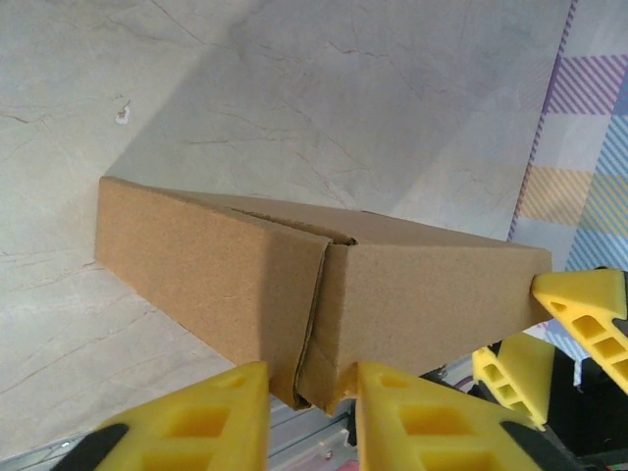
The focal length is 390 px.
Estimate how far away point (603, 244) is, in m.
0.583
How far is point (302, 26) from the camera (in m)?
0.231
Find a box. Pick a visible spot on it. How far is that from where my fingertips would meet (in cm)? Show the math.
Where the fingertips would meet: at (311, 382), depth ≈ 9.3 cm
Box: at (294, 275), depth ≈ 9.2 cm
Forward = object depth - fingertip depth = 9.2 - 9.3 = -0.1 cm
Right of the fingertips ≈ -0.4 cm
Down from the fingertips ≈ -2.6 cm
Straight-line distance = √(forward² + right² + down²) = √((-0.1)² + (-0.4)² + (-2.6)²) = 2.6 cm
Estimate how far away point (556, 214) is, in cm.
62.6
